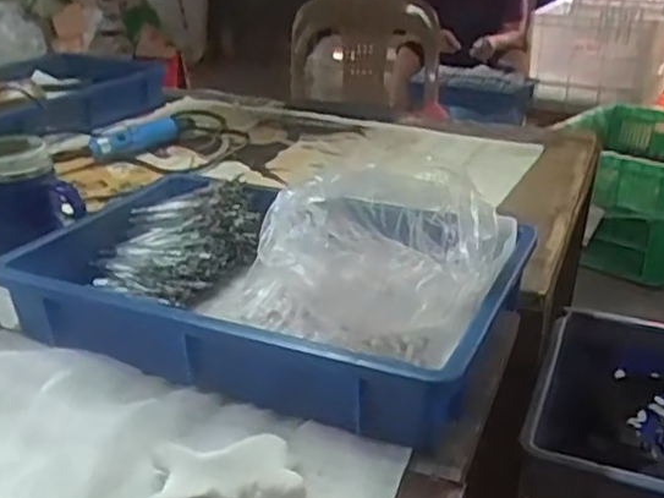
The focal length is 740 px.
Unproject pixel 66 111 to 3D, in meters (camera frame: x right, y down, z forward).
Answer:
(-0.415, -0.214, 1.162)

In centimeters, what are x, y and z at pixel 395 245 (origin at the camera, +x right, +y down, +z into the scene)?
(5.4, -0.3, 63.2)

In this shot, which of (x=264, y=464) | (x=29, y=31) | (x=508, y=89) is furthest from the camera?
(x=508, y=89)

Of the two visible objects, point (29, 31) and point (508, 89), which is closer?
point (29, 31)

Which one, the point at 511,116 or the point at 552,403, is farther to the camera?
the point at 511,116

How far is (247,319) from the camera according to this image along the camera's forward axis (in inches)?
24.15

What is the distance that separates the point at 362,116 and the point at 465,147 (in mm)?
187

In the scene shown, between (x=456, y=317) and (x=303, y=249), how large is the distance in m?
0.132

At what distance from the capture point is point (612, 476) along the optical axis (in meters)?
0.646

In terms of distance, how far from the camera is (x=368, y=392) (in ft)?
1.704

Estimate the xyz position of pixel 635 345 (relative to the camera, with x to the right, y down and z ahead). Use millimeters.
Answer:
(363, 116, 889)

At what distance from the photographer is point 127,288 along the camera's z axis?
0.695 meters

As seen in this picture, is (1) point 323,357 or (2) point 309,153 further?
(2) point 309,153

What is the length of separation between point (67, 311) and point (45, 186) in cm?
22.4

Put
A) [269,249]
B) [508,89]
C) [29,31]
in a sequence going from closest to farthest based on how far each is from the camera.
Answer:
1. [269,249]
2. [29,31]
3. [508,89]

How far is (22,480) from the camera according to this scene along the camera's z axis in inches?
19.53

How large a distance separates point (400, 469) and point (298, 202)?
22.2 cm

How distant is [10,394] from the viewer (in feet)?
1.903

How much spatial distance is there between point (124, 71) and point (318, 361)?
106.3 centimetres

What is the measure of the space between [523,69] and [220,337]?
2.527 m

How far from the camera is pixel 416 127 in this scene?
124.9cm

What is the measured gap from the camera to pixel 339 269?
59.0 cm

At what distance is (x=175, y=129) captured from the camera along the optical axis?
116.2cm
